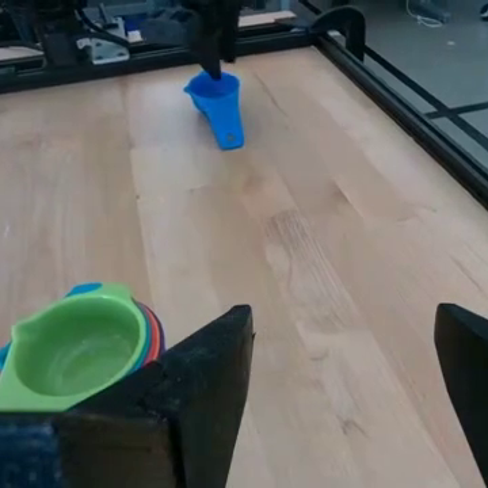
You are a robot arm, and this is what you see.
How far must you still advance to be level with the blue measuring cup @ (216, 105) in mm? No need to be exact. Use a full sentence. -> The forward distance from the fingertips along the approach axis to the blue measuring cup @ (216, 105) is 419 mm.
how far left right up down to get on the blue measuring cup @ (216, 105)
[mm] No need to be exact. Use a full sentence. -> The in-plane displacement between the gripper axis and the blue measuring cup @ (216, 105) amounts to 106 mm to the left and 32 mm up.
